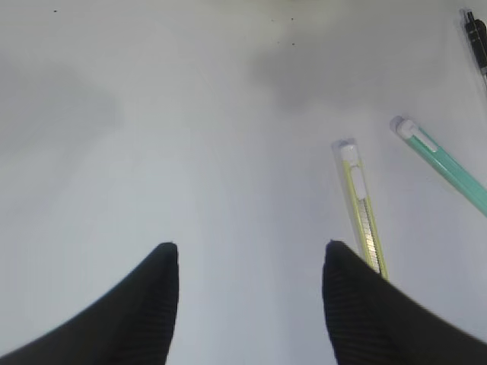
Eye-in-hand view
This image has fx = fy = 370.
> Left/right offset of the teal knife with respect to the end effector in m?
0.174 m right.
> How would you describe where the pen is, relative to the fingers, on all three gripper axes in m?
0.204 m right; 0.065 m up; 0.258 m forward.
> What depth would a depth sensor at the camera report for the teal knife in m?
0.333 m.
